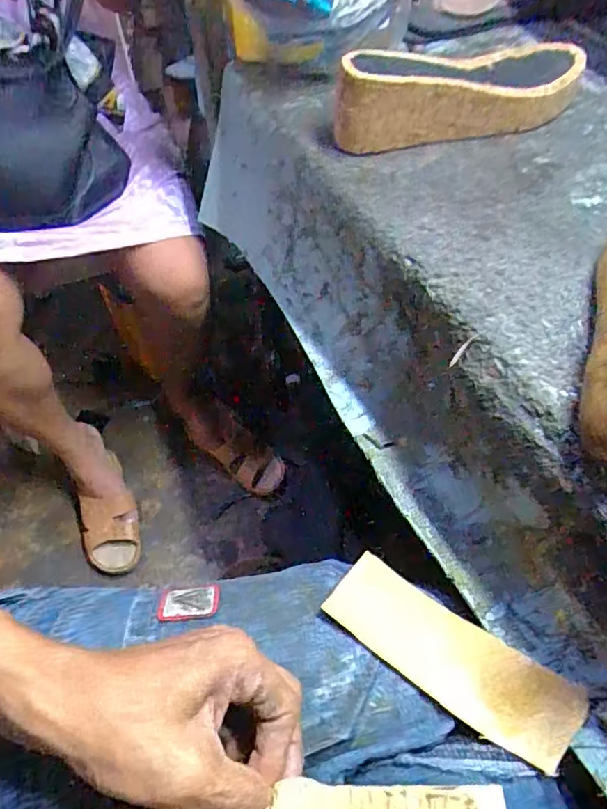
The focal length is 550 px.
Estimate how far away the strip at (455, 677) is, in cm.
33.9
